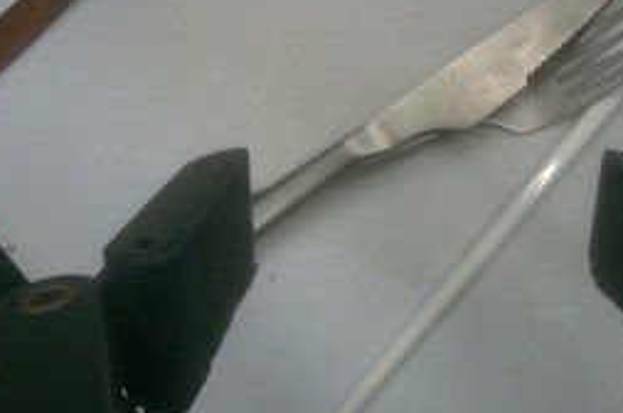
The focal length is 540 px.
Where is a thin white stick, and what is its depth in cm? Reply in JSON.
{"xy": [496, 234], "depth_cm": 17.2}
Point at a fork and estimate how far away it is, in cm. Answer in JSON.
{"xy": [579, 77], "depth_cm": 18.2}
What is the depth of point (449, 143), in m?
0.181
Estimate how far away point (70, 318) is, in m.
0.060
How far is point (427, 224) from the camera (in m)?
0.174
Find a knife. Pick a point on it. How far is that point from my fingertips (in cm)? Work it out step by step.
Where the fingertips would meet: pixel (415, 175), depth: about 11.2 cm
Knife: pixel (481, 77), depth: about 17.1 cm
Forward = object depth - fingertip depth = 17.1 - 11.2 = 5.9 cm
Right of the fingertips: about 2.6 cm
Down from the fingertips: about -2.8 cm
Total distance = sqrt(forward^2 + right^2 + down^2) = sqrt(5.9^2 + 2.6^2 + (-2.8)^2) = 7.0 cm
